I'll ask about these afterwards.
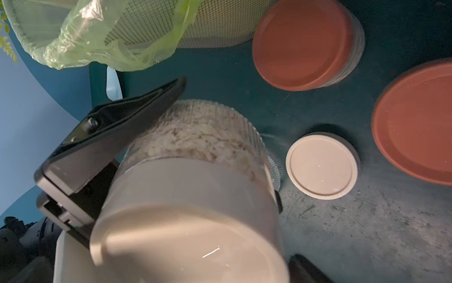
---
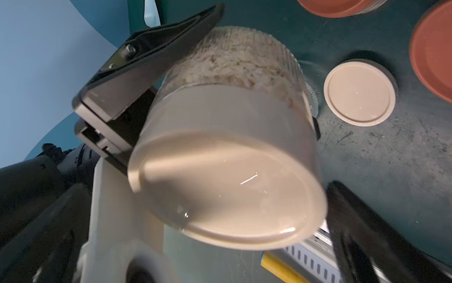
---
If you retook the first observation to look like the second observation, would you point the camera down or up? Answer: down
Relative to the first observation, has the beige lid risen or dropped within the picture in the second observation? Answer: risen
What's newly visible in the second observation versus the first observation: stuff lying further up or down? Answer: down
